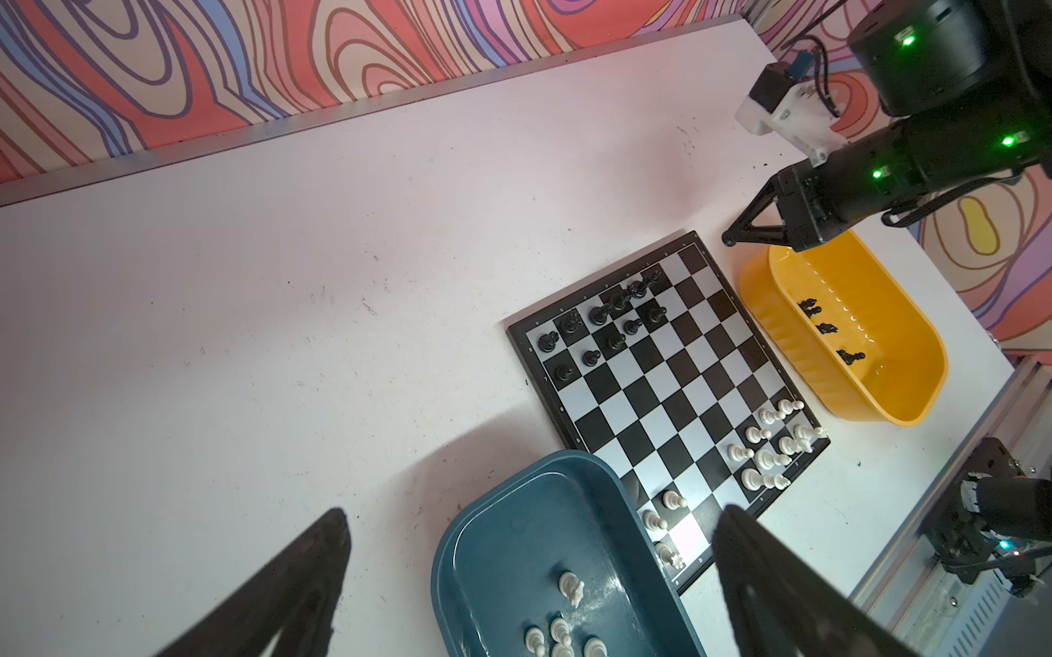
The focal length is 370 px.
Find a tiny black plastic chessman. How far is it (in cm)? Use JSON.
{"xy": [549, 338], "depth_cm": 36.1}
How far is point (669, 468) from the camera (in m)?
0.373
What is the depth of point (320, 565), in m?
0.085
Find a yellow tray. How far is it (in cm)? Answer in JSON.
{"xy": [889, 388], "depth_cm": 46.5}
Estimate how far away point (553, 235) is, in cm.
44.4
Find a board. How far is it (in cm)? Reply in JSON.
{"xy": [670, 398], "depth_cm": 39.6}
